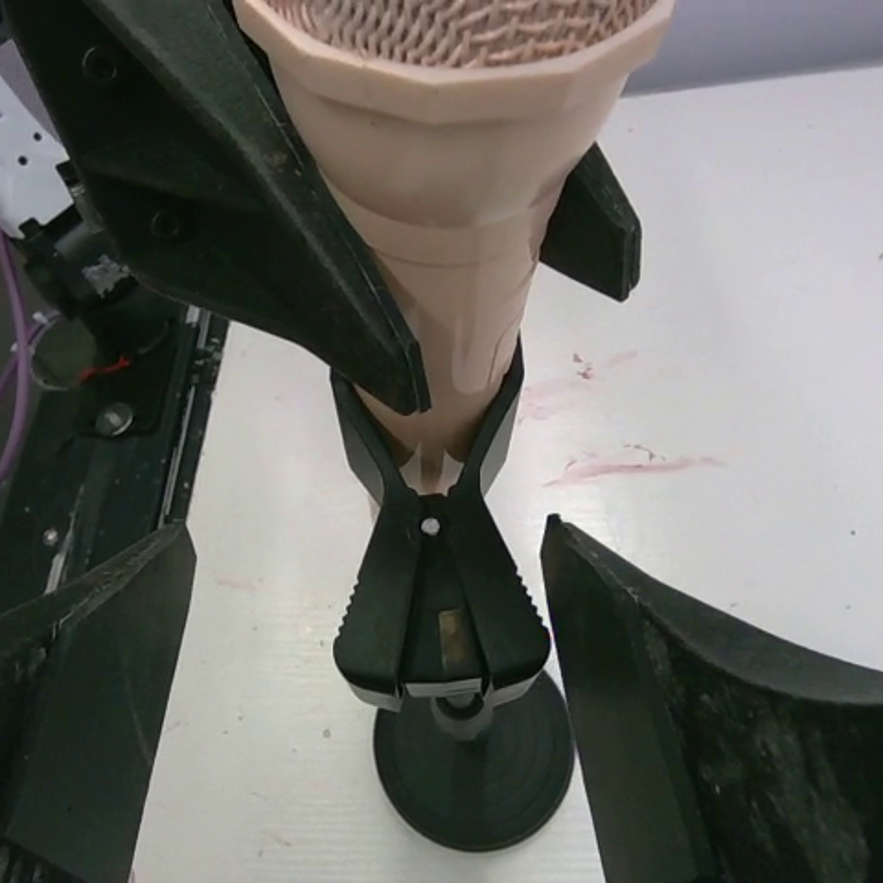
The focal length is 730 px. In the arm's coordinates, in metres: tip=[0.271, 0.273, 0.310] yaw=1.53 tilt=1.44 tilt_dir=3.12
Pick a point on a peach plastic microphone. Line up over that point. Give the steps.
Peach plastic microphone: pixel (447, 114)
Spot straight below the gripper: (376, 561)
Gap right in the image ~ 0.025 m
Gap up in the image ~ 0.007 m
Image right, in the arm's axes = (cos(yaw), sin(yaw)) = (cos(1.53), sin(1.53)) = (0.041, 0.999)
Image up, in the arm's axes = (-sin(yaw), cos(yaw)) = (-0.999, 0.041)
Move = gap right * image right + gap up * image up = 0.025 * (0.041, 0.999) + 0.007 * (-0.999, 0.041) = (-0.006, 0.025) m
Goal = tip + move = (0.271, 0.273) + (-0.006, 0.025) = (0.265, 0.298) m
Length of the move = sqrt((-0.006)**2 + 0.025**2) = 0.026 m
Lined up to begin with (within 0.02 m)? 0.026 >= 0.02, so no
